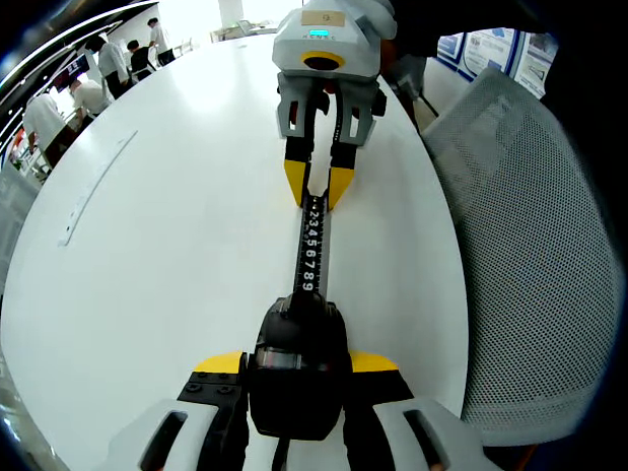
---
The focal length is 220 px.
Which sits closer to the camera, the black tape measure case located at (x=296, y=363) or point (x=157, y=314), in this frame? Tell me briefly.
the black tape measure case located at (x=296, y=363)
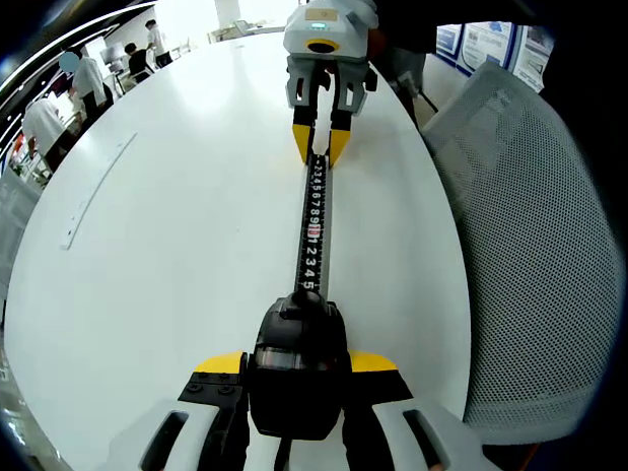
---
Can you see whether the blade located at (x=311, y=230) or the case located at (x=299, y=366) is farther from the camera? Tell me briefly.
Probably the blade.
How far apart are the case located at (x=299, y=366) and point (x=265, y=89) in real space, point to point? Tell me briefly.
463 millimetres or so.
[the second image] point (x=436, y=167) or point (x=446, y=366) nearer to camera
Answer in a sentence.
Point (x=446, y=366) is closer.
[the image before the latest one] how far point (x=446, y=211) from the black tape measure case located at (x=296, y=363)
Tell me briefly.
Around 237 millimetres.
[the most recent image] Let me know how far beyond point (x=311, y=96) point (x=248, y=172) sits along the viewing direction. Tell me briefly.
About 39 millimetres further away.
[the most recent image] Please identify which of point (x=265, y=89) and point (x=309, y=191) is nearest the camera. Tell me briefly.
Looks like point (x=309, y=191).
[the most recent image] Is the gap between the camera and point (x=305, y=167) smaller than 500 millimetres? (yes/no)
yes
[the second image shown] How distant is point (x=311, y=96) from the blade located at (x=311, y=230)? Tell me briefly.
Around 147 millimetres.
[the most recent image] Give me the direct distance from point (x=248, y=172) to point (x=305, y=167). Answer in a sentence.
The distance is about 67 millimetres.
